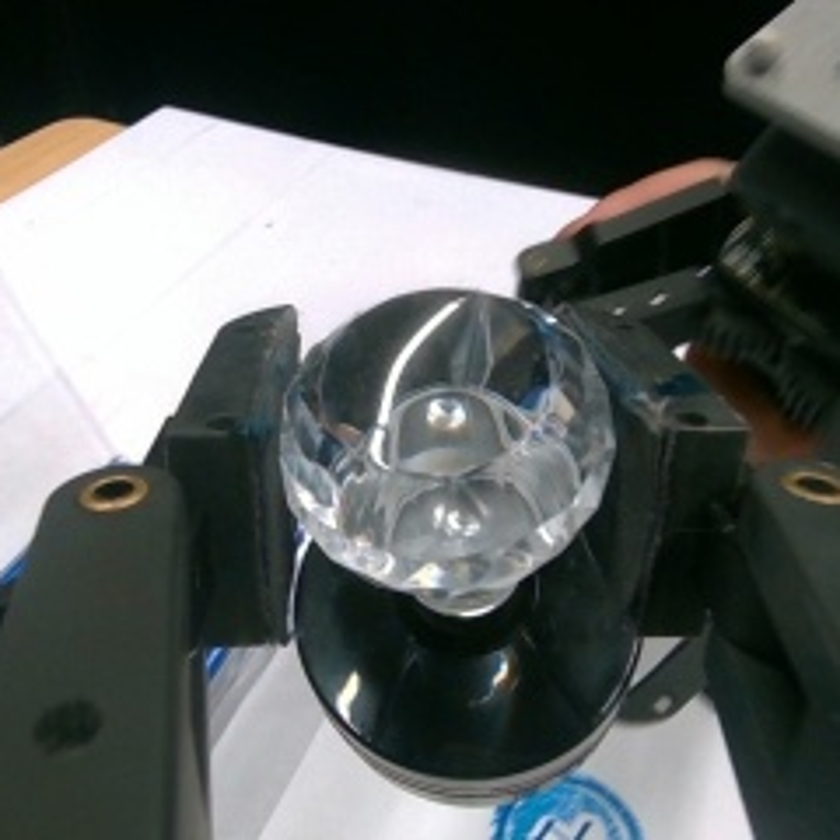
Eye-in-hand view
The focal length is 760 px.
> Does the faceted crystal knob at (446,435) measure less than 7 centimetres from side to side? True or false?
true
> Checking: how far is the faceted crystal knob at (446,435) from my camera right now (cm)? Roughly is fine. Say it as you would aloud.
nine centimetres
